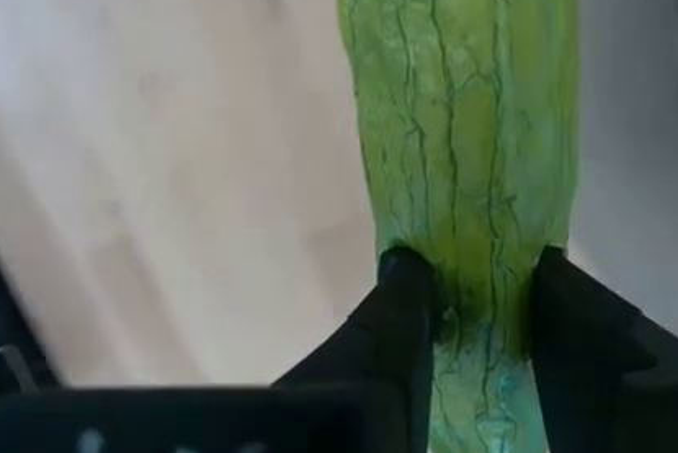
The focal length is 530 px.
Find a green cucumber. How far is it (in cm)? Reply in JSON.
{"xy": [459, 144], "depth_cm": 8.6}
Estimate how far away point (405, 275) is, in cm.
9.2
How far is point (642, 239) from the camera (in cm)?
27.7
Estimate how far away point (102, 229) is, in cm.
31.4
